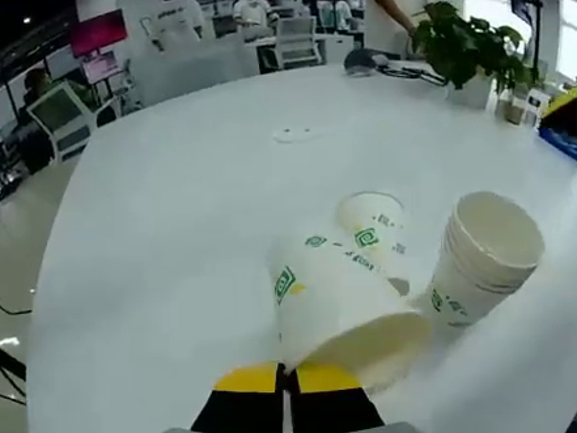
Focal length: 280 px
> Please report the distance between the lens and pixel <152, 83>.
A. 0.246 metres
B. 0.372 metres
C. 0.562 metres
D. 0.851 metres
D. 0.851 metres
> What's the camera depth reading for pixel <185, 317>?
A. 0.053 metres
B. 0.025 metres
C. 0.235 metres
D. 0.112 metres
C. 0.235 metres
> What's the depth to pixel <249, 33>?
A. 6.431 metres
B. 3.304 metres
B. 3.304 metres
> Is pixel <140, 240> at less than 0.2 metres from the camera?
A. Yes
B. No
B. No
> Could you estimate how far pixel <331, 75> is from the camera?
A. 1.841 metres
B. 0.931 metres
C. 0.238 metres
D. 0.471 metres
B. 0.931 metres
